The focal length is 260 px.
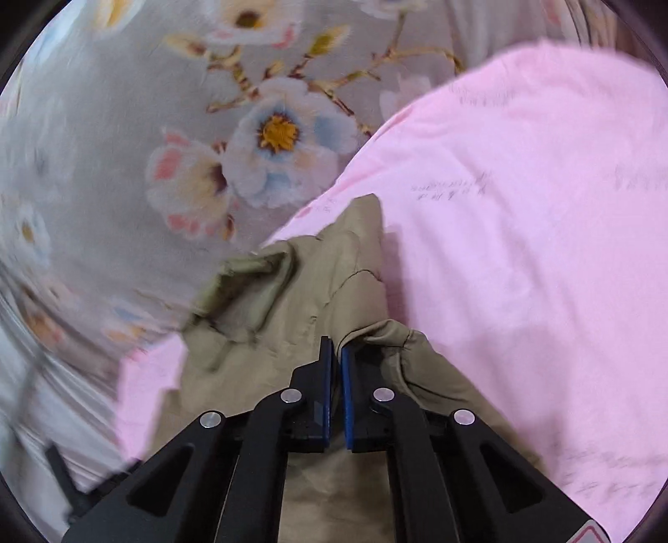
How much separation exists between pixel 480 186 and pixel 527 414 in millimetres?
208

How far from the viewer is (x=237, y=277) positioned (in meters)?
0.308

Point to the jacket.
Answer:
(317, 301)

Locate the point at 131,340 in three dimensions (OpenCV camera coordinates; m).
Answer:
(-0.626, 0.186, 0.593)

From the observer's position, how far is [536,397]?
10.4 centimetres

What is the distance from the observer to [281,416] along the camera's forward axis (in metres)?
0.068

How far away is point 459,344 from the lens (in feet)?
0.527

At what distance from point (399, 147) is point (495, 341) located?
0.997 ft

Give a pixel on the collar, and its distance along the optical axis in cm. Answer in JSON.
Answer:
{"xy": [246, 284], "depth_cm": 31.4}

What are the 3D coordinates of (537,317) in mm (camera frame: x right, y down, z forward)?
(131, 24, 128)

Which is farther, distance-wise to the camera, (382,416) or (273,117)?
(273,117)

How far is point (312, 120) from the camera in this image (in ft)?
1.098

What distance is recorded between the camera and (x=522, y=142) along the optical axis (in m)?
0.203

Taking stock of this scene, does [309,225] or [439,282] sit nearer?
[439,282]

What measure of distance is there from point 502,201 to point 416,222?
93mm

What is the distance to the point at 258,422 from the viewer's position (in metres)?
0.065

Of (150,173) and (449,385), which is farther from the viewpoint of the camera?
(150,173)

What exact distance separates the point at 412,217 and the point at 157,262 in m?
0.479

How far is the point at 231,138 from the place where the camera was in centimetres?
32.0
